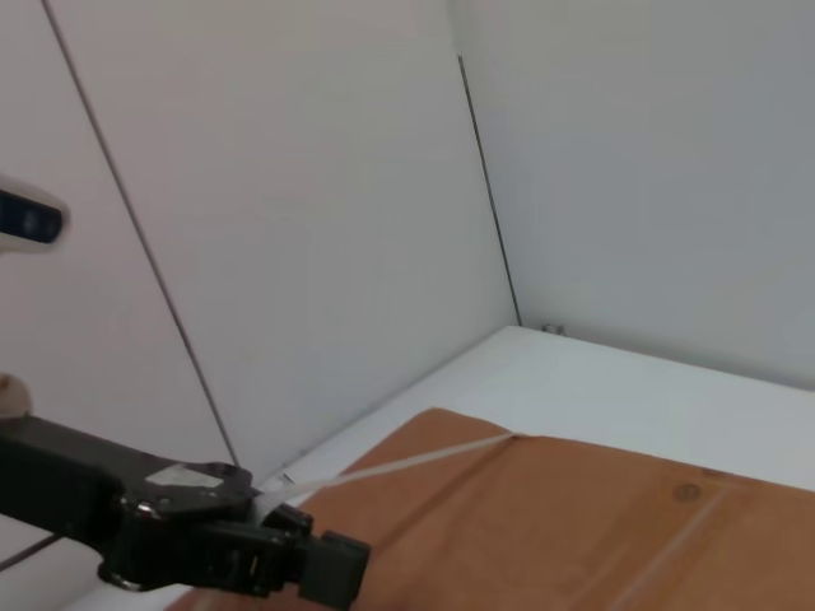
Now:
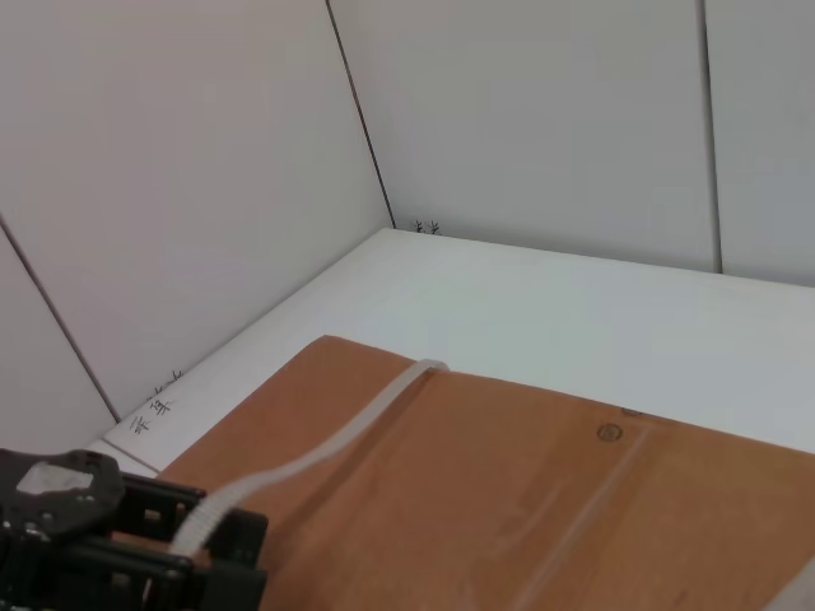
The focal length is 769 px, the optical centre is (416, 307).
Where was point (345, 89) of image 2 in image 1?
[483, 193]
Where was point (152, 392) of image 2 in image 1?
[279, 466]
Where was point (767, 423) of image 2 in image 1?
out of view
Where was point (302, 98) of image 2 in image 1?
[442, 200]
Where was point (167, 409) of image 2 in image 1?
[291, 481]
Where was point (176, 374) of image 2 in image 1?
[302, 451]
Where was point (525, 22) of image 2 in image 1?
[664, 143]
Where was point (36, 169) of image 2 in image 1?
[204, 255]
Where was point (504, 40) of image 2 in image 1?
[642, 158]
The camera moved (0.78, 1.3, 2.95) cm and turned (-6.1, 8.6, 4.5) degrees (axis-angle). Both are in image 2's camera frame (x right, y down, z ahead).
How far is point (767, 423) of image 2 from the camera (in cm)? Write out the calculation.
Match in image 1: out of view, so can't triangulate
Depth by eye: about 52.2 cm
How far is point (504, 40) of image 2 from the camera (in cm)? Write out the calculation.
Match in image 1: (642, 158)
Lens distortion: small
With the camera's turn undone = (642, 158) rotated by (6.1, -8.6, -4.5) degrees = (510, 64)
Shift in y = 64 - 40 = 24 px
Pixels from centre = 64 - 307 = -243 px
Depth = (focal length * move down - pixels from centre * move ahead) / shift = (769 * 1.3 - (-243) * 2.95) / 24 = (999.7 - (-716.85)) / 24 = 1716.55 / 24 = 71.5 cm
